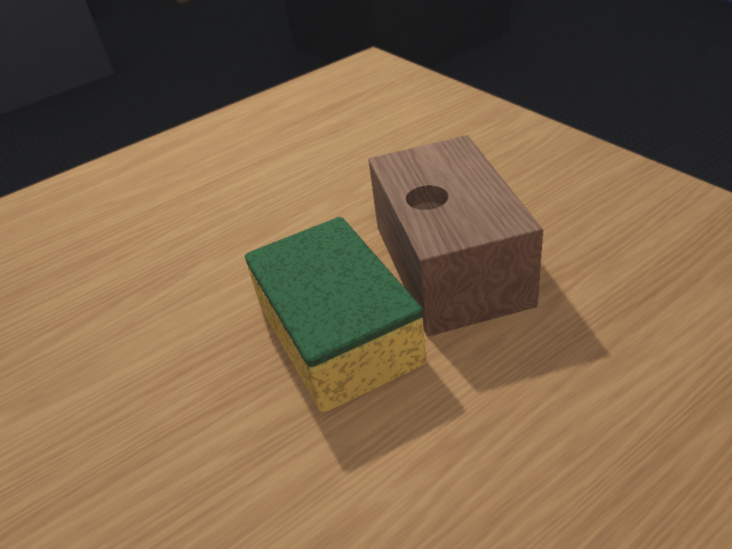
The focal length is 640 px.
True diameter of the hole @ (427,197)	2 cm
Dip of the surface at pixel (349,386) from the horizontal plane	90 deg
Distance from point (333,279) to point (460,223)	7 cm
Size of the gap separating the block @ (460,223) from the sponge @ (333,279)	1 cm
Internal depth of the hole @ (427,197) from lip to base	1 cm
